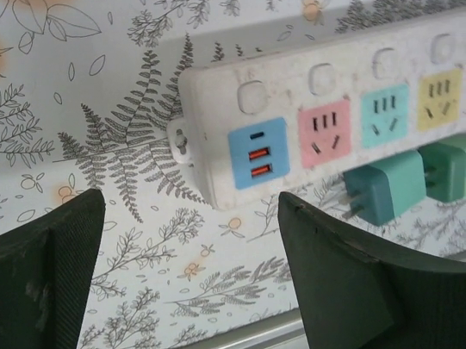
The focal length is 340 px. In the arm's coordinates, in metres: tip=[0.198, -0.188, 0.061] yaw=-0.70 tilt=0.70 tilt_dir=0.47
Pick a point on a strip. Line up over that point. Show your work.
Strip: pixel (319, 111)
Spot straight below the gripper: (161, 166)
Gap right in the image ~ 0.082 m
Gap up in the image ~ 0.033 m
Image right, in the arm's axes = (cos(yaw), sin(yaw)) = (cos(-0.70), sin(-0.70)) = (0.765, -0.644)
Image up, in the arm's axes = (-sin(yaw), cos(yaw)) = (0.644, 0.765)
Move = gap right * image right + gap up * image up = 0.082 * (0.765, -0.644) + 0.033 * (0.644, 0.765) = (0.084, -0.028) m
Target = tip + move = (0.198, -0.188) + (0.084, -0.028) = (0.282, -0.216) m
Distance to move = sqrt(0.084**2 + (-0.028)**2) = 0.089 m
Lined up already (within 0.02 m)? 0.089 >= 0.02, so no
